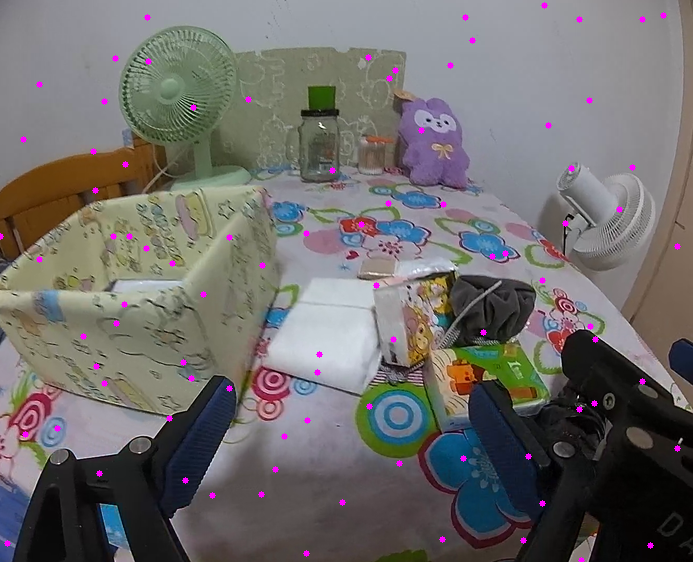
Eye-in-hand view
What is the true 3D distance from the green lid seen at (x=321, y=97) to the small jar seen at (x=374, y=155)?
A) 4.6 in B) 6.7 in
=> B)
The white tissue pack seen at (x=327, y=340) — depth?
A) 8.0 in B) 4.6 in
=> A)
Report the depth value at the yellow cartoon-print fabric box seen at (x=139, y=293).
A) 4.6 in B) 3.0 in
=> A)
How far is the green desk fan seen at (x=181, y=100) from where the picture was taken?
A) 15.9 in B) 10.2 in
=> A)
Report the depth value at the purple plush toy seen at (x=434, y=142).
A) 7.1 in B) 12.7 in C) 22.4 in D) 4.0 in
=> C)
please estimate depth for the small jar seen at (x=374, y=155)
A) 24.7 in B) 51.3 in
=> A)
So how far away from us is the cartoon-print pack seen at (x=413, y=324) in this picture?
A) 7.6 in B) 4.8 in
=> A)
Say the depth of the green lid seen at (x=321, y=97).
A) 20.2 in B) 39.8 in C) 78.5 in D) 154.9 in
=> A)
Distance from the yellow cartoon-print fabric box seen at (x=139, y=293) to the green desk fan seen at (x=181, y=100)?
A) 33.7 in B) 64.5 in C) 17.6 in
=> C)
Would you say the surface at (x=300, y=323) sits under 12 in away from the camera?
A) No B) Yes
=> B)
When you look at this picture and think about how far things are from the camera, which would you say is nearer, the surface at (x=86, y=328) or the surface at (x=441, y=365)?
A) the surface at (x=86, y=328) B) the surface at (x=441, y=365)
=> A)
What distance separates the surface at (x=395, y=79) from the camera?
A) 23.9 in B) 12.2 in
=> A)
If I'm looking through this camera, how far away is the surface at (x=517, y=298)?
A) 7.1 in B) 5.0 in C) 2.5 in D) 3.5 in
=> A)
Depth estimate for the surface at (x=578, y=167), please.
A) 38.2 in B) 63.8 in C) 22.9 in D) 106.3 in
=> C)
